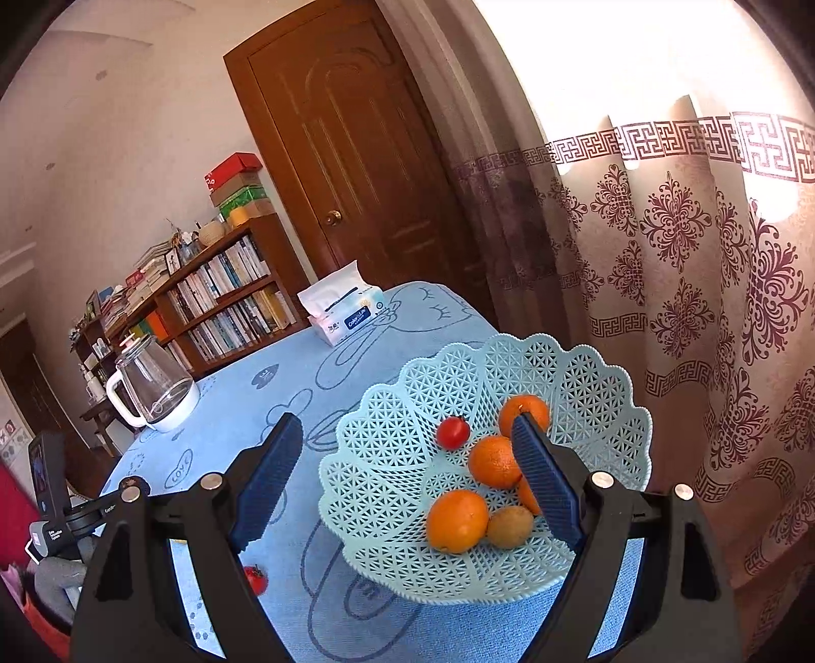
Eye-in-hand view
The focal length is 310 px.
the red tomato near [454, 431] - width	27 mm.
the tissue pack near [341, 302] - width	125 mm.
depth reading for the red tomato near [454, 431]	231 mm.
the red tomato near [454, 431] to the basket near [388, 468] straight line	58 mm.
